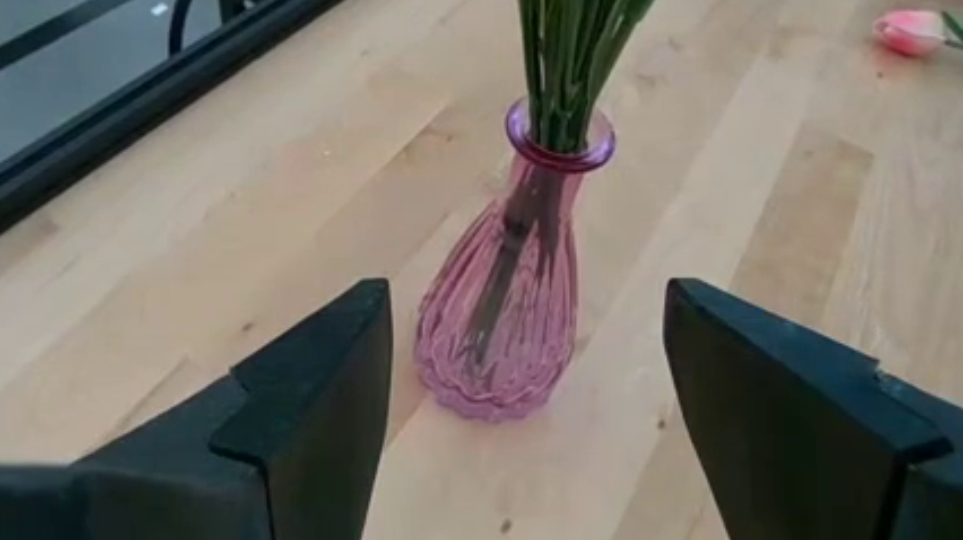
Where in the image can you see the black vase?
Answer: I can't find the black vase in this picture.
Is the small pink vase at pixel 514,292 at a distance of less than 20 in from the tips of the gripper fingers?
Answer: Yep
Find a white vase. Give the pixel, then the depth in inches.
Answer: There isn't a white vase in this view.
